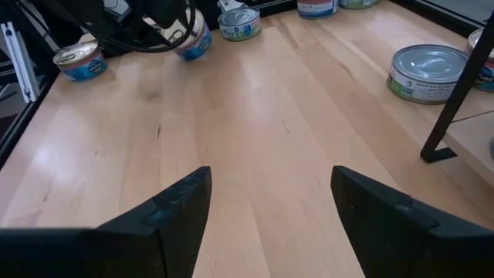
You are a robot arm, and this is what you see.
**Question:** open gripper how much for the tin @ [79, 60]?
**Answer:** About 80 mm

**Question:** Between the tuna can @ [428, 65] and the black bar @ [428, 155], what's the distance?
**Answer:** About 124 mm

